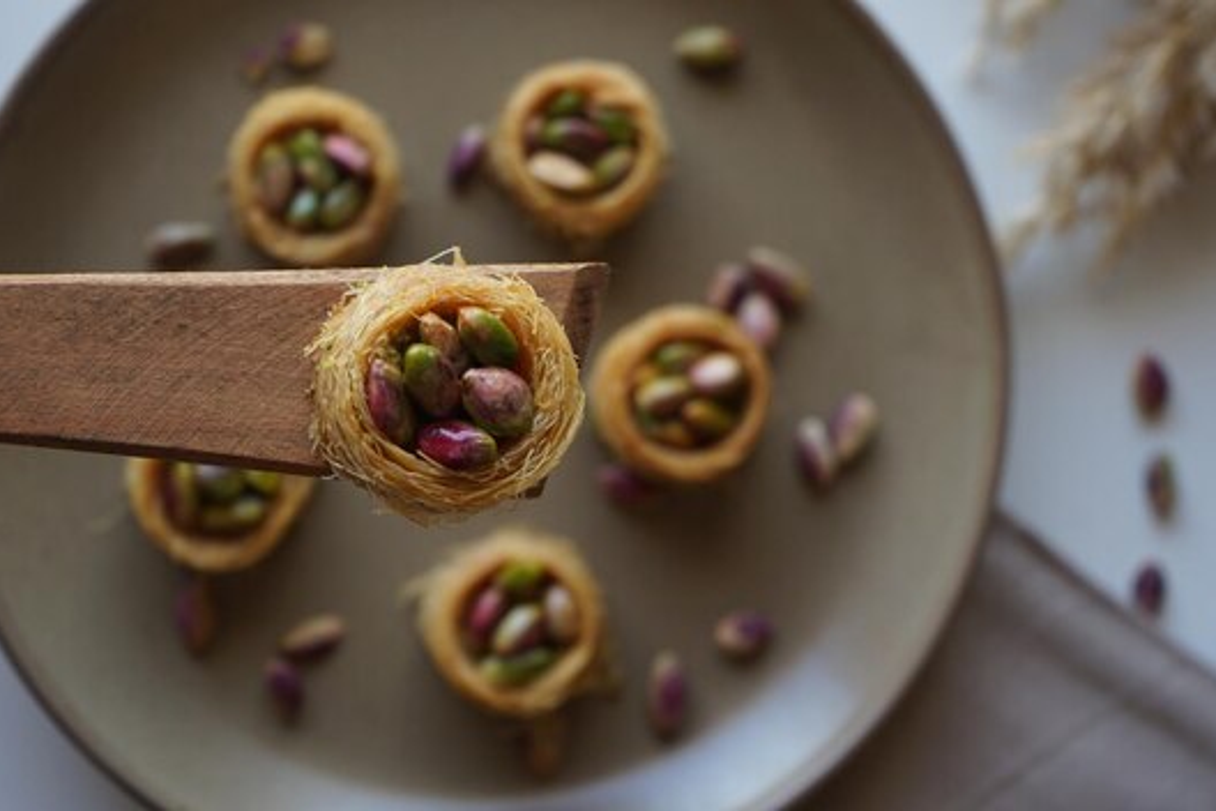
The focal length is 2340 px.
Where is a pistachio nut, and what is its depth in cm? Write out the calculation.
Pixel: (390, 402)
Edge pixels: (374, 358), (404, 445)
Span in pixels = √((404 - 374)² + (445 - 358)²) = 92 px
Actual span ≈ 1.6 cm
Distance = focal length × actual span / span in pixels = 2340 × 1.6 / 92 = 40.7 cm
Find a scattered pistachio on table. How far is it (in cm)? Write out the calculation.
Pixel: (666, 696)
Edge pixels: (666, 650), (666, 738)
Span in pixels = 738 - 650 = 88 px
Actual span ≈ 2.0 cm
Distance = focal length × actual span / span in pixels = 2340 × 2.0 / 88 = 53.2 cm
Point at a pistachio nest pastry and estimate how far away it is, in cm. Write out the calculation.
Pixel: (443, 390)
Edge pixels: (314, 385), (581, 395)
Span in pixels = √((581 - 314)² + (395 - 385)²) = 267 px
Actual span ≈ 4.7 cm
Distance = focal length × actual span / span in pixels = 2340 × 4.7 / 267 = 41.2 cm
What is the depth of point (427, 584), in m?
0.533
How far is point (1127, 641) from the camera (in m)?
0.566
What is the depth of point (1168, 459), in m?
0.583
